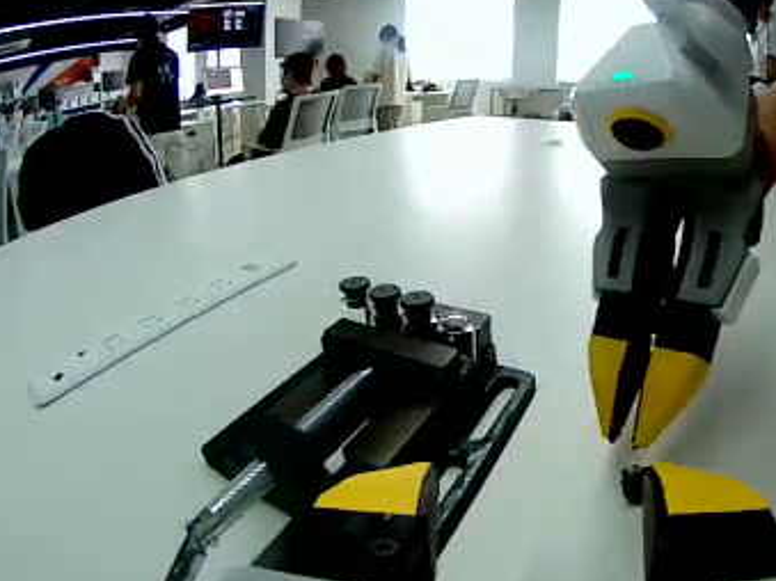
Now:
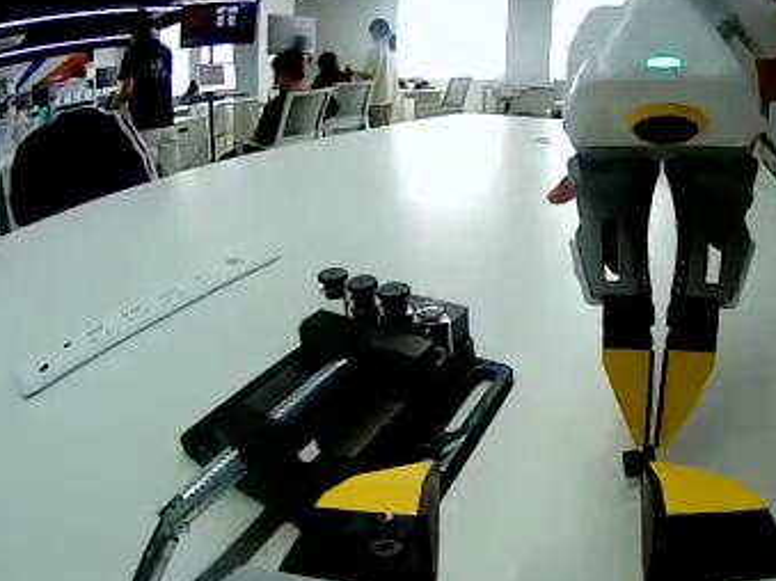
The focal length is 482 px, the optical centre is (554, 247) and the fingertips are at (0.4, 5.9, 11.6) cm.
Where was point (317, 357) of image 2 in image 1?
[341, 367]
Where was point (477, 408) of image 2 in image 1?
[501, 416]
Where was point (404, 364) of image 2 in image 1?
[430, 374]
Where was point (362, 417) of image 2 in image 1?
[388, 427]
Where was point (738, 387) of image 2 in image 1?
[744, 387]
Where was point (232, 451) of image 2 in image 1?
[259, 464]
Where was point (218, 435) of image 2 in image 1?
[245, 448]
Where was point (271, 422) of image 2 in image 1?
[297, 433]
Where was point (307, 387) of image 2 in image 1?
[333, 398]
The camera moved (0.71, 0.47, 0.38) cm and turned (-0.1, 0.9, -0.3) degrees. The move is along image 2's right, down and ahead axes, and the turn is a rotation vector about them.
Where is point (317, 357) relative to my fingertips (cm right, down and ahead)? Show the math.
Match in image 1: (341, 367)
Lens distortion: too large to triangulate
Depth by eye ≈ 23.6 cm
Right of the camera ≈ -13.0 cm
Down from the camera ≈ 6.0 cm
Offset = (right, down, depth) - fingertips = (-13.0, 6.0, 23.6) - (0.4, 5.9, 11.6) = (-13.4, 0.1, 12.0) cm
Between the fingers? no
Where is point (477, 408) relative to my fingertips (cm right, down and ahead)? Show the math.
Match in image 1: (501, 416)
Lens distortion: too large to triangulate
Depth by eye ≈ 24.4 cm
Right of the camera ≈ -4.1 cm
Down from the camera ≈ 8.5 cm
Offset = (right, down, depth) - fingertips = (-4.1, 8.5, 24.4) - (0.4, 5.9, 11.6) = (-4.5, 2.6, 12.8) cm
Between the fingers? no
